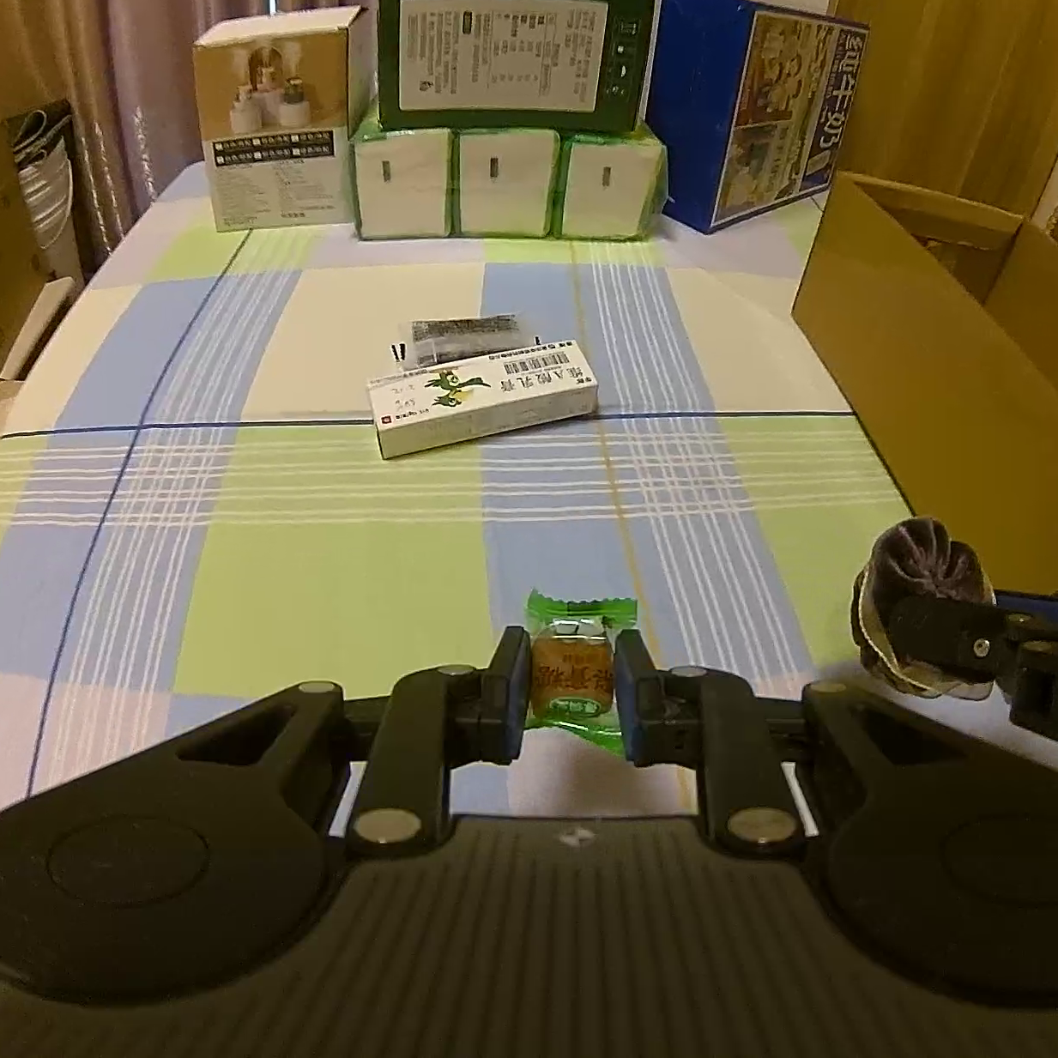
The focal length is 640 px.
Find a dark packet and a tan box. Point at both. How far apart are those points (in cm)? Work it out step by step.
Dark packet: at (464, 334), depth: about 38.3 cm
Tan box: at (275, 128), depth: about 42.8 cm
Gap across the image: about 27.1 cm
Depth gap = 42.8 - 38.3 = 4.5 cm
Straight-line distance = sqrt(gap across the image^2 + depth gap^2) = sqrt(27.1^2 + 4.5^2) = 27.5 cm
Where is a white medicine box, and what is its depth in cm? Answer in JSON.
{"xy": [483, 398], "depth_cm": 34.6}
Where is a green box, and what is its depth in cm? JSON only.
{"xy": [511, 55], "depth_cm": 39.7}
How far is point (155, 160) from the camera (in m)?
1.170
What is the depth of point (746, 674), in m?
0.280
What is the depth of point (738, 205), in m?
0.570
